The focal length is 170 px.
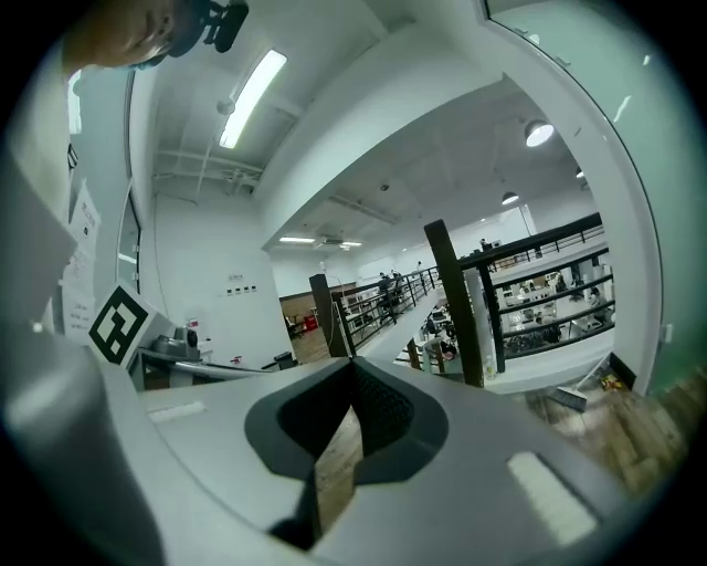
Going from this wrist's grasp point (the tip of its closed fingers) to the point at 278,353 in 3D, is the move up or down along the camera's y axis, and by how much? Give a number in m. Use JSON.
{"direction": "down", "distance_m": 1.212}

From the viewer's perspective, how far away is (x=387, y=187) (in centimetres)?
341.2

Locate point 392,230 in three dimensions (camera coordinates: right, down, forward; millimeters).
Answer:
(1612, -2038, 6790)

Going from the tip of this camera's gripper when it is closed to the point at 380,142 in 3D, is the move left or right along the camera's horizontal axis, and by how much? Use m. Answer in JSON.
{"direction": "right", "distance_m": 0.242}

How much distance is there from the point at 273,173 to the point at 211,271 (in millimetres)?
1880

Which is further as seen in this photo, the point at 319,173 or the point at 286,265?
the point at 286,265

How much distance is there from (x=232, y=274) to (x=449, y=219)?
6.648 meters

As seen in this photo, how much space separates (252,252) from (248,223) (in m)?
0.597

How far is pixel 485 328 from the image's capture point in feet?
3.424

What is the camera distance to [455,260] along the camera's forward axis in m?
1.019

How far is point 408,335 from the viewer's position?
3.236 metres

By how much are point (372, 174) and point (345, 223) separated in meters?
2.458

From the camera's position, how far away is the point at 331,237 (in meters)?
6.343

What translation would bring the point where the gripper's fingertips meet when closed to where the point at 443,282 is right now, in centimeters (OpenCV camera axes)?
(62.9, -2.9, 98.0)

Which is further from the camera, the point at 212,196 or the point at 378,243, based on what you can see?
the point at 378,243

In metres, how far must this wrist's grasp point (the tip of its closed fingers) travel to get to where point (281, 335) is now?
3.063

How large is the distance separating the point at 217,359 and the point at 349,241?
6.013 meters

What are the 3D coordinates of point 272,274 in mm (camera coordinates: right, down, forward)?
(-1522, -79, 2925)

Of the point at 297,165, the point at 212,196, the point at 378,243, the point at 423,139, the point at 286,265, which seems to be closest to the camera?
the point at 297,165

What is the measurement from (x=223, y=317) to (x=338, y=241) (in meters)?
4.966

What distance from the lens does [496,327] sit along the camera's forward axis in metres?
0.919

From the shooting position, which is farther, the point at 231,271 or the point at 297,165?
the point at 231,271

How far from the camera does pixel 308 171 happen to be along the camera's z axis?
1881mm

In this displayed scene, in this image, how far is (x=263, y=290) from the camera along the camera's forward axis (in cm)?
270.9

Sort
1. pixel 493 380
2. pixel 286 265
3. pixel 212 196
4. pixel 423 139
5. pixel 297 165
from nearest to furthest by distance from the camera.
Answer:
1. pixel 493 380
2. pixel 297 165
3. pixel 212 196
4. pixel 423 139
5. pixel 286 265

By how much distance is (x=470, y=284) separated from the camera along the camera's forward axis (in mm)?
1049

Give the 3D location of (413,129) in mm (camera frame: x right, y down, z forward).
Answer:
(522, -1313, 1138)
